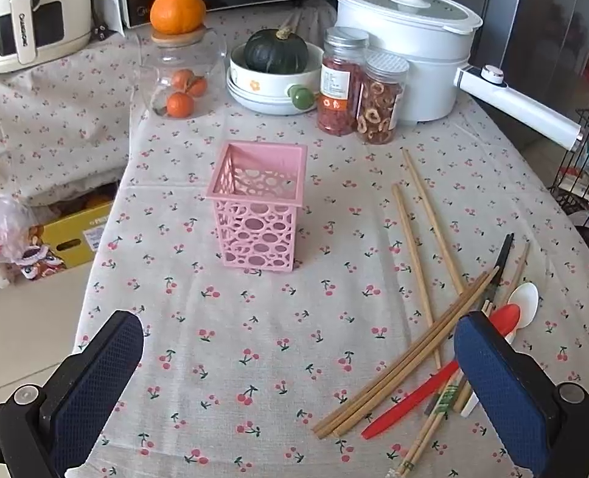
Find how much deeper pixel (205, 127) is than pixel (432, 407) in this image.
about 0.248 m
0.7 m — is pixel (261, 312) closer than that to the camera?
yes
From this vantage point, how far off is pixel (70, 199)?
about 0.645 m
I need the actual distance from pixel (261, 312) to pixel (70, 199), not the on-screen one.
about 0.538 m
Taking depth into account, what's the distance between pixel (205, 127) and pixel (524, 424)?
about 0.530 m
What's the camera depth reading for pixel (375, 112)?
about 0.476 m
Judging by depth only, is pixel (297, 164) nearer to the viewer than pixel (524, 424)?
no
